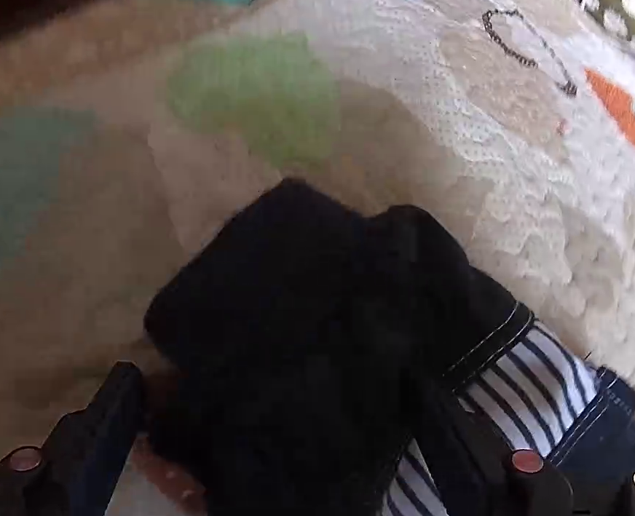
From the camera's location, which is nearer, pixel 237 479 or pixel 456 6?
pixel 237 479

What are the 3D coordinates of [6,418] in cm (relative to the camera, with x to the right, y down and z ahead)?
(-9.6, 5.1, 10.9)

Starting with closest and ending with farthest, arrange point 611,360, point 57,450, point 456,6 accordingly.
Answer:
point 57,450 < point 611,360 < point 456,6

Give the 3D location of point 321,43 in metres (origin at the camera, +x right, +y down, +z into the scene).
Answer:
(0.004, -0.117, 0.225)

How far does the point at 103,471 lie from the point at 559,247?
0.23 m

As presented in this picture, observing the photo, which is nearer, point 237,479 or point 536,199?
point 237,479

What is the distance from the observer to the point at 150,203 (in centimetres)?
15.2

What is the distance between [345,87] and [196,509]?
196 millimetres

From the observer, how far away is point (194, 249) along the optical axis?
15.1 centimetres

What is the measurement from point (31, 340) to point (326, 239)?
10.0 cm

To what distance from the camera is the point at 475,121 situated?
0.781ft

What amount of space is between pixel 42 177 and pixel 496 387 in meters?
0.17

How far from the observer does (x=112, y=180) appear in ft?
0.49

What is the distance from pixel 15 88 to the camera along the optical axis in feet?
0.49

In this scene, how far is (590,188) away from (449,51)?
0.426 feet

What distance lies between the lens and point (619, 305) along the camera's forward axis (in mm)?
216

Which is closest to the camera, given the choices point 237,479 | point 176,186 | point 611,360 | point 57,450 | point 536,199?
point 57,450

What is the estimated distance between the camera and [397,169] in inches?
7.95

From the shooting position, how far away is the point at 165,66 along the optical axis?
7.27 inches

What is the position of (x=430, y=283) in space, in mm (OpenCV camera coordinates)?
(35, 8, 135)

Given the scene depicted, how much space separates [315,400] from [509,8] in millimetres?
422

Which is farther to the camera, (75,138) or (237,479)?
(75,138)

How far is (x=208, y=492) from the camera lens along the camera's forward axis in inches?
4.38
